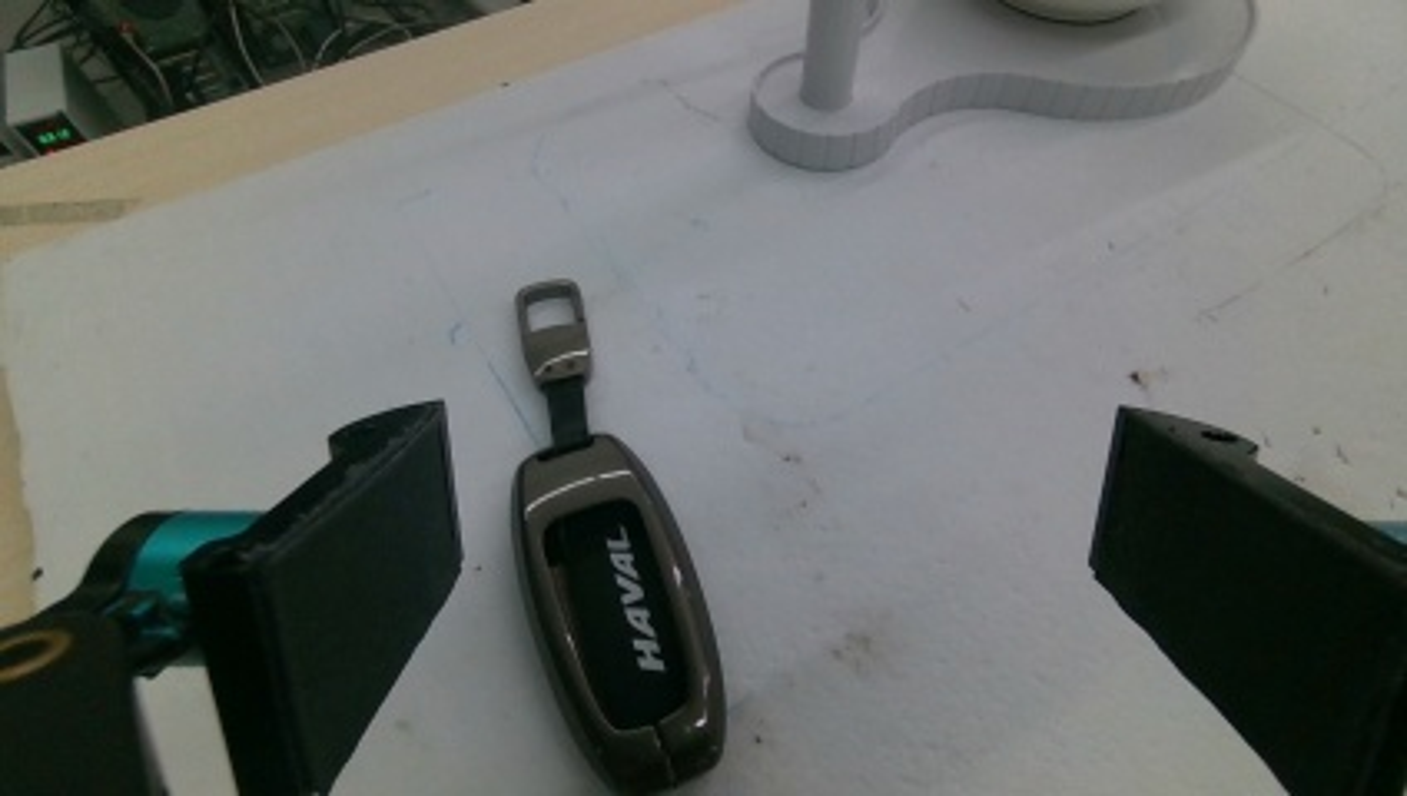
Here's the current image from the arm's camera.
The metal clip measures 2 cm across.
